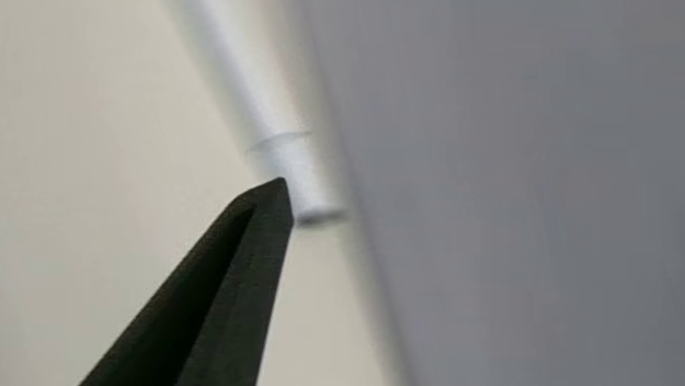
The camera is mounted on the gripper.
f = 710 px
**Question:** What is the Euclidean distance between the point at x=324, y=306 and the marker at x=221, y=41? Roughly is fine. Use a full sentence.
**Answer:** The estimated distance from the marker at x=221, y=41 to the point at x=324, y=306 is 0.13 meters.

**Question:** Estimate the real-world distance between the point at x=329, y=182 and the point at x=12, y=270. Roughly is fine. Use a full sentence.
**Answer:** The distance from the point at x=329, y=182 to the point at x=12, y=270 is 0.14 meters.

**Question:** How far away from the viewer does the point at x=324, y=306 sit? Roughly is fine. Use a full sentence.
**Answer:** The estimated depth of the point at x=324, y=306 from the camera is 0.32 meters.

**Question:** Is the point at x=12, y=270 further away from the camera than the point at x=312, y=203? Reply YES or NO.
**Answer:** NO

